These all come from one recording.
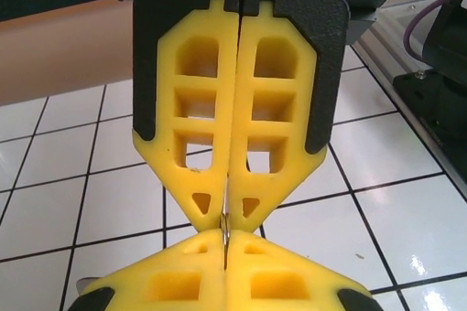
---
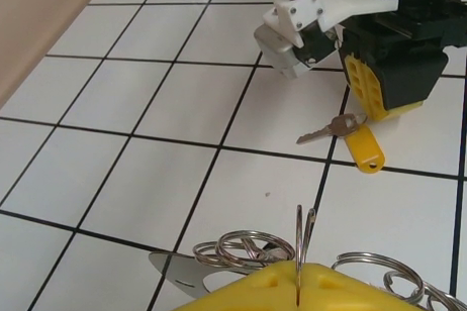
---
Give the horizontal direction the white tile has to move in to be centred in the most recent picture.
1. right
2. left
1

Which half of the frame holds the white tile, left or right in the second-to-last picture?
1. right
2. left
1

